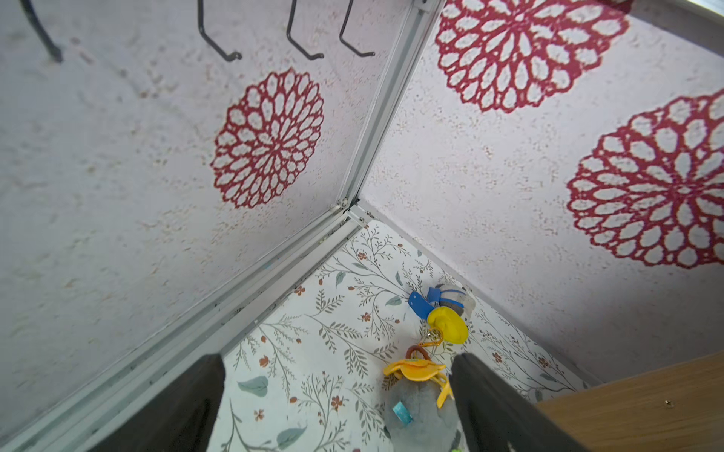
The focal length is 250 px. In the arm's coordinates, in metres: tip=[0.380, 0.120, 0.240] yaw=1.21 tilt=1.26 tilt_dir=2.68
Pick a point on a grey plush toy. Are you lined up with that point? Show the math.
Grey plush toy: at (431, 434)
Spot straight below the gripper: (274, 442)
Offset right in the picture ≈ 0.139 m
Offset up in the picture ≈ 0.004 m
Picture right, in the arm's axes = (cos(yaw), sin(yaw)) = (cos(1.21), sin(1.21)) = (0.353, 0.936)
Picture up, in the arm's axes = (-sin(yaw), cos(yaw)) = (-0.936, 0.353)
Move = offset right × picture right + offset up × picture up = 0.139 × (0.353, 0.936) + 0.004 × (-0.936, 0.353) = (0.045, 0.132) m
Goal = tip + move = (0.380, 0.120) + (0.045, 0.132) = (0.425, 0.252) m
Length of the move = √(0.045² + 0.132²) = 0.139 m
Lined up (within 0.02 m)? 0.139 ≥ 0.02, so no
